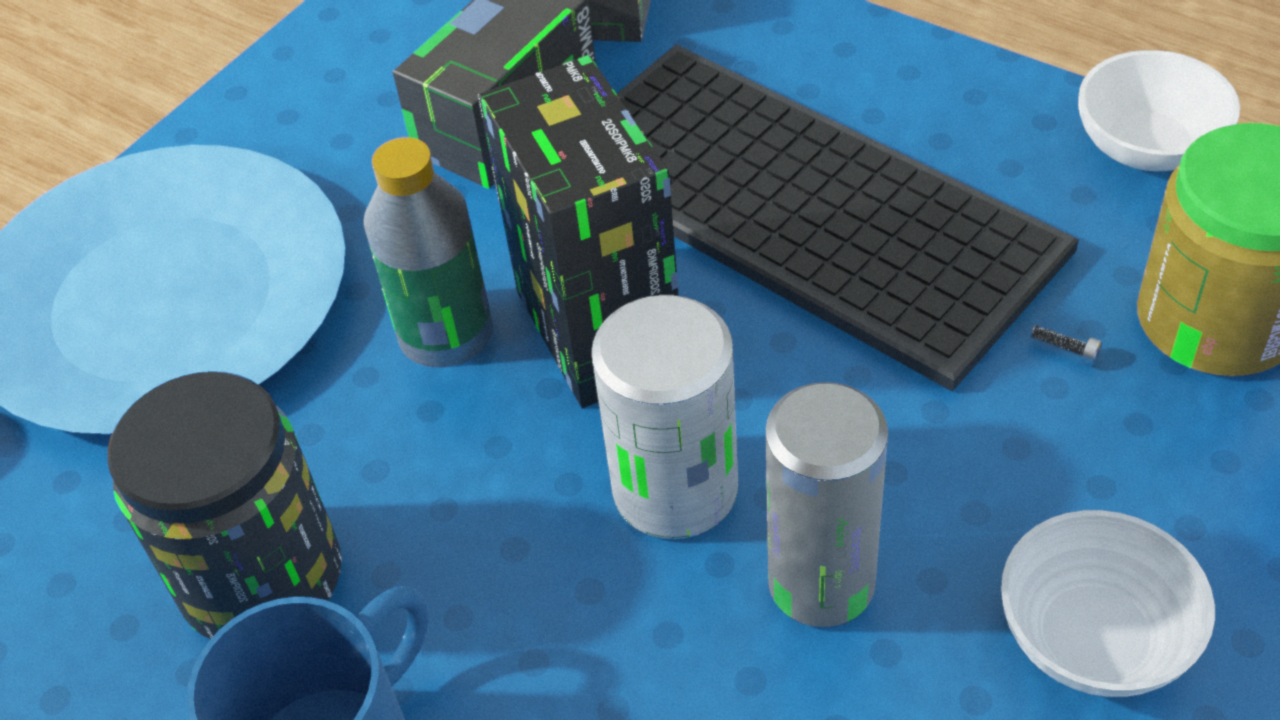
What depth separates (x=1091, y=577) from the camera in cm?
77.5

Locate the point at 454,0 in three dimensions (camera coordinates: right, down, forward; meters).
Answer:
(-0.131, -0.253, 1.112)

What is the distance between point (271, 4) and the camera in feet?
7.161

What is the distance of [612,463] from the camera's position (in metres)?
0.788

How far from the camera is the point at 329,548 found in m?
0.790

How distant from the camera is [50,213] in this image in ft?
3.212

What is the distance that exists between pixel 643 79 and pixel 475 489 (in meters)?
0.321

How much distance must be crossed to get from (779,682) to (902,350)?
0.208 metres

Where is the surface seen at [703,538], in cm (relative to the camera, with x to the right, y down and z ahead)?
(3.3, 9.2, 81.3)

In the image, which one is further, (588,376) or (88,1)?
(88,1)

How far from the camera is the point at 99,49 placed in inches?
84.52

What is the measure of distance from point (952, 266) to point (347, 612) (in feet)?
1.323

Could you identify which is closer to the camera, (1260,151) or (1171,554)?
(1171,554)

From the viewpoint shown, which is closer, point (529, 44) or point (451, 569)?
point (451, 569)

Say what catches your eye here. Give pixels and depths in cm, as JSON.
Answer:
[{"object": "plate", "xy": [160, 280], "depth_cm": 95.3}, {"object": "bowl", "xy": [1153, 107], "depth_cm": 98.4}]

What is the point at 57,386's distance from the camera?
0.896 meters

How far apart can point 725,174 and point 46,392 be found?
414 millimetres

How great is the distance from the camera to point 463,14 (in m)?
0.989
